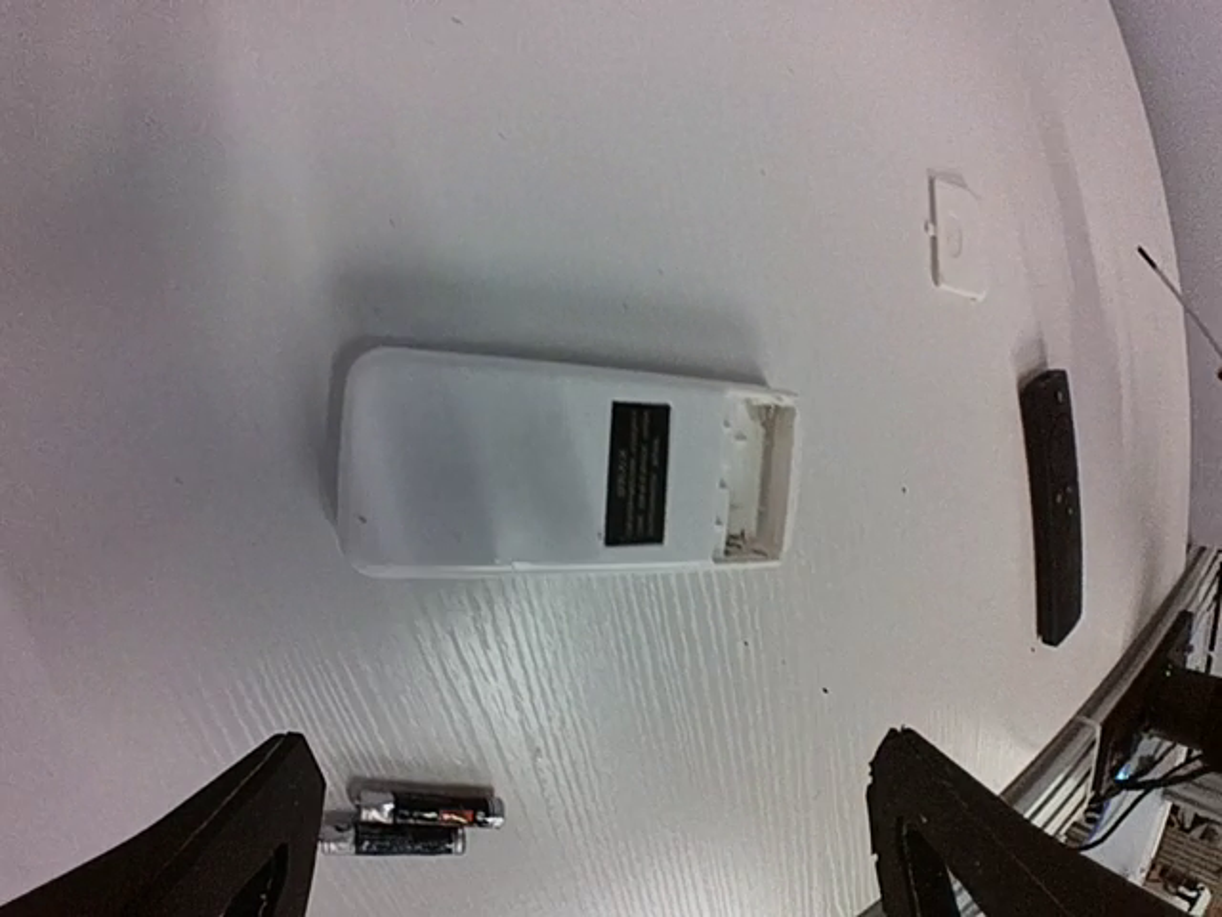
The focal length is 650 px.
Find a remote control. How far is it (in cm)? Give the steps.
Pixel: (554, 465)
Edges: (558, 568), (573, 364)
Apparent span = sqrt((573 - 558)^2 + (568 - 364)^2) = 205 px
True span ≈ 5.1 cm
Depth = focal length * true span / apparent span = 650 * 5.1 / 205 = 16.2 cm
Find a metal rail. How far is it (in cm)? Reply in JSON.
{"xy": [1133, 661], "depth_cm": 37.5}
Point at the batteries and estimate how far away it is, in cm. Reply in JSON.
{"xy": [411, 822], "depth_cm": 15.8}
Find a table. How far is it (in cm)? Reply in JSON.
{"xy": [573, 153], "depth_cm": 17.4}
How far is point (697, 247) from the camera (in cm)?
19.2
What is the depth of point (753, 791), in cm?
21.7
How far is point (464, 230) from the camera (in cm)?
16.4
